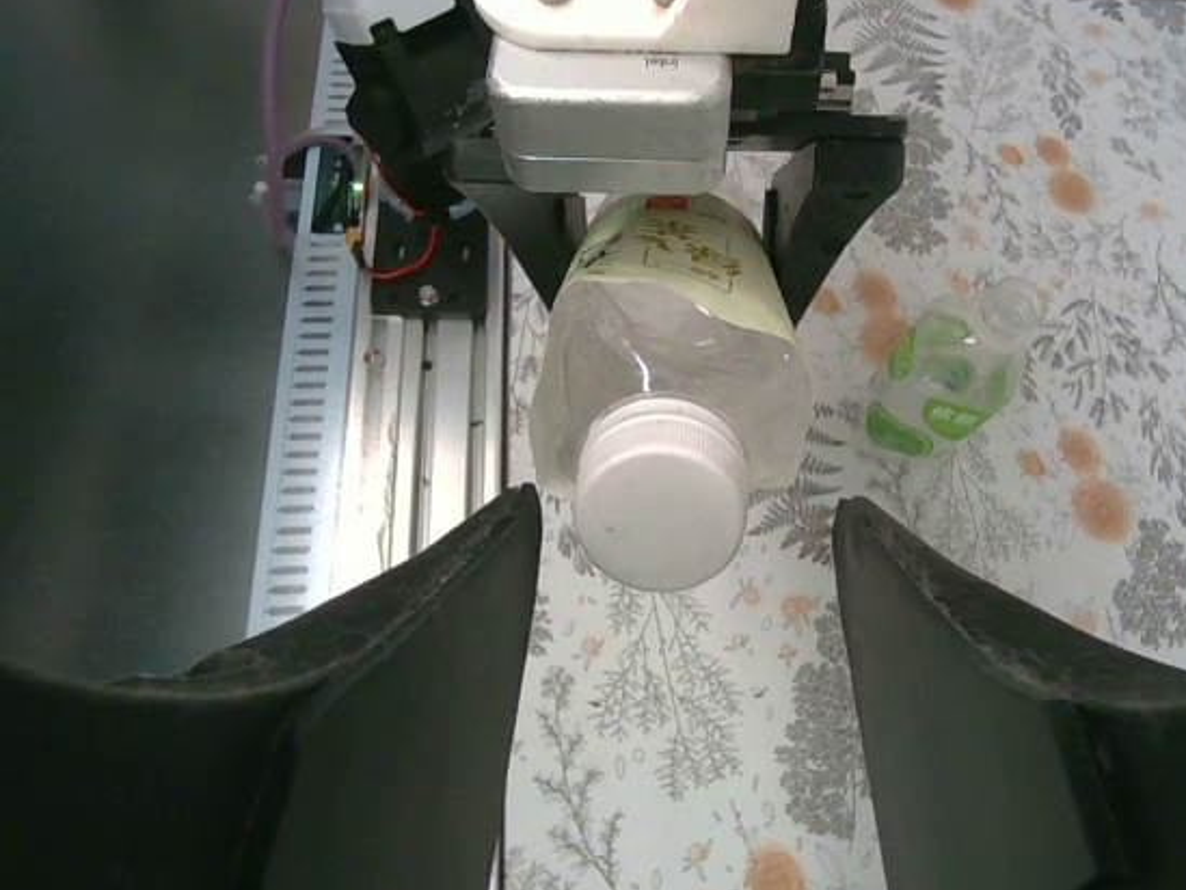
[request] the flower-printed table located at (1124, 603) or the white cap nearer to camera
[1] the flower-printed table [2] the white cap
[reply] [2]
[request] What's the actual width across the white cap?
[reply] 0.030 m
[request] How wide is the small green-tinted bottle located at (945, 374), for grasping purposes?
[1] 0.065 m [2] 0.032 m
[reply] [1]
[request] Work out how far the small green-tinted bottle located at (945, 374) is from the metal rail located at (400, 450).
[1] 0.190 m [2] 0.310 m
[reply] [2]
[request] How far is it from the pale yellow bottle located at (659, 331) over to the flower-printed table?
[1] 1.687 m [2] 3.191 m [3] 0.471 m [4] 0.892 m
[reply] [3]
